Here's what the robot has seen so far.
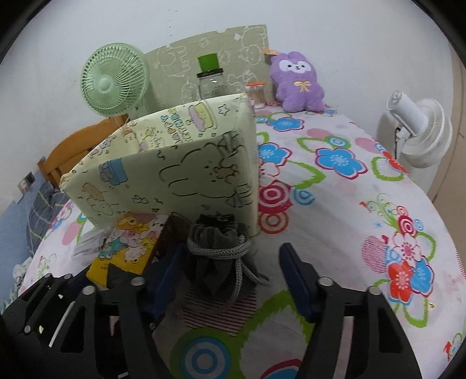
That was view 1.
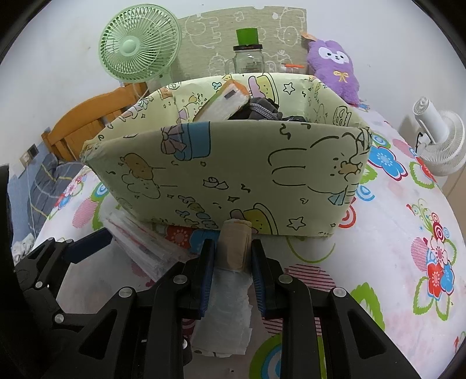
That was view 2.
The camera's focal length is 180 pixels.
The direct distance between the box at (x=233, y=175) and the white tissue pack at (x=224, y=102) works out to 78 mm.
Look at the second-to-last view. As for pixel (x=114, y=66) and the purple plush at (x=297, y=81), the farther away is the purple plush at (x=297, y=81).
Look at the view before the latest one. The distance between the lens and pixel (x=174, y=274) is 93 mm.
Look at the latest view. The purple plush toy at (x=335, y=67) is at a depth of 302 mm.
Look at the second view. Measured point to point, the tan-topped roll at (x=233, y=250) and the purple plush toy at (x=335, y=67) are 491 mm apart.
